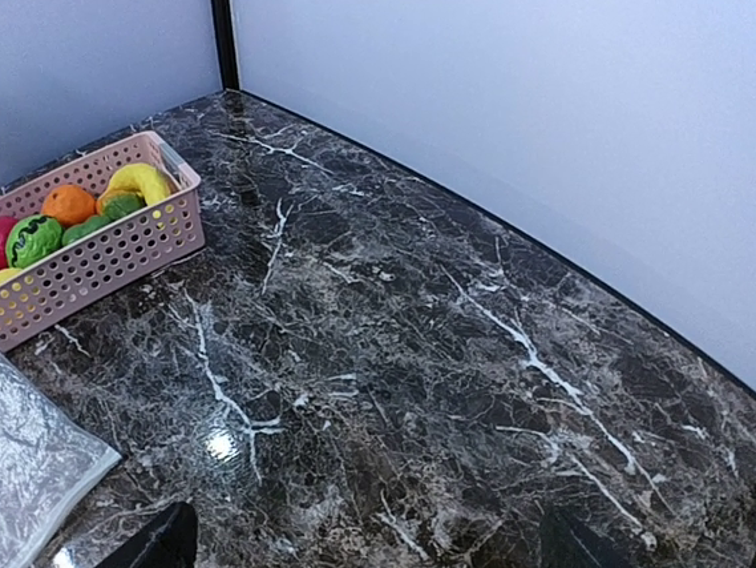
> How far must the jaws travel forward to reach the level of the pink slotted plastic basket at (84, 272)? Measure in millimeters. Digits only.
312
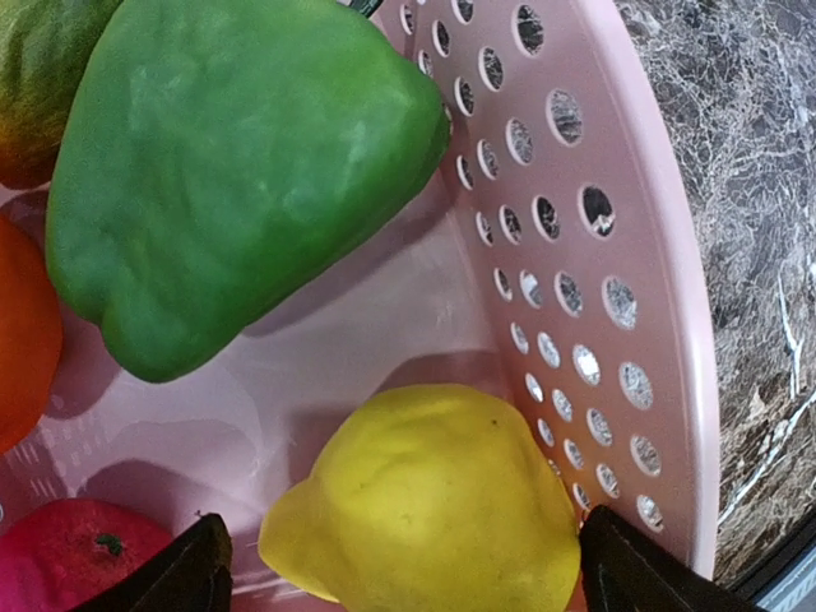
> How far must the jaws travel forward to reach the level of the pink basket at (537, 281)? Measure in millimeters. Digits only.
20
